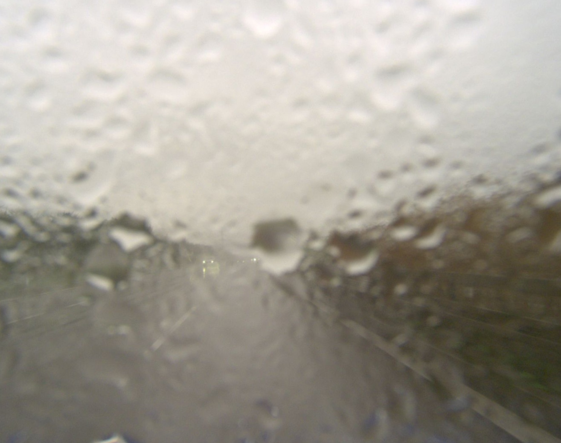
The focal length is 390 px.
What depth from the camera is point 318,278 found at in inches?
653

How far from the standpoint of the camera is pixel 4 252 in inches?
1094

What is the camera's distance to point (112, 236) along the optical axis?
5167 centimetres

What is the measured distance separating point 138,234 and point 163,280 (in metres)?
43.3

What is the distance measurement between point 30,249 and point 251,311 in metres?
32.4

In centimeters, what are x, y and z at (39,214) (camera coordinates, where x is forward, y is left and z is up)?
(3486, 2303, 66)

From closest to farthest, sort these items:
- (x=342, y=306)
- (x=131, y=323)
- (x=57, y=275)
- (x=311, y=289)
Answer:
1. (x=131, y=323)
2. (x=342, y=306)
3. (x=311, y=289)
4. (x=57, y=275)

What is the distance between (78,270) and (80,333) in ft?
108

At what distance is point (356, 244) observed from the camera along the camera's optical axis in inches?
514

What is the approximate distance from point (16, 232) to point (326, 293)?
2941 cm

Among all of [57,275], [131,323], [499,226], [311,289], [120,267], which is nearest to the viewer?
[499,226]

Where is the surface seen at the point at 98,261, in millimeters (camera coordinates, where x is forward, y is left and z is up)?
(45105, 22464, -4935)

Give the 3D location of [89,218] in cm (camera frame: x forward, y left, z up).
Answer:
(4697, 2439, 37)

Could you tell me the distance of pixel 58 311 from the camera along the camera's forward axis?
37.8 feet

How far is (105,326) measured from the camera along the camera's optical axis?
29.1 feet

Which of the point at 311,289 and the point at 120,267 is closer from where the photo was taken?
the point at 311,289

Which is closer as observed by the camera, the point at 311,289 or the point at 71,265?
the point at 311,289

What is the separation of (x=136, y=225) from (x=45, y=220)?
30.2 meters

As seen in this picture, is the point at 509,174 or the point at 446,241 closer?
the point at 509,174

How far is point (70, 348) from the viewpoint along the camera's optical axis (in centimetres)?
676

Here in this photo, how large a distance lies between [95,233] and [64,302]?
37.5 metres

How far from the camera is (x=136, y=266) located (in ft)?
181

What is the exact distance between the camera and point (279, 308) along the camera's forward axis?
33.0 ft
